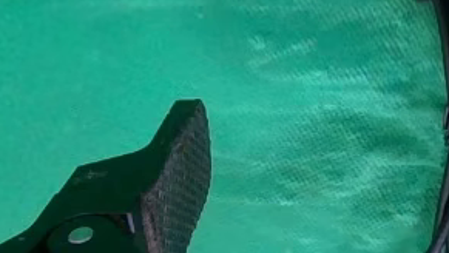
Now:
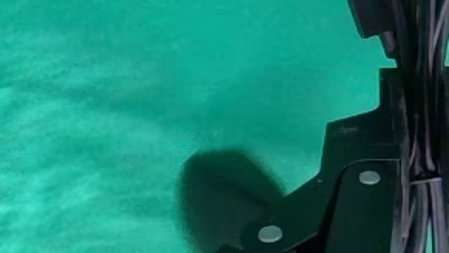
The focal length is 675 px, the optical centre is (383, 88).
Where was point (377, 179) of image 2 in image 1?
on the gripper
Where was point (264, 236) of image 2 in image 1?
on the gripper
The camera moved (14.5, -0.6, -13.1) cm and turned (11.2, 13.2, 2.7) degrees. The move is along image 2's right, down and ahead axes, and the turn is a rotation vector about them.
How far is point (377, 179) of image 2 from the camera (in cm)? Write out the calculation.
Same point in image 1: it moves with the camera, so can't triangulate
Estimated depth ≈ 11.6 cm
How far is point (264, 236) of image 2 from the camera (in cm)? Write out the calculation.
Same point in image 1: it moves with the camera, so can't triangulate
Estimated depth ≈ 10.2 cm
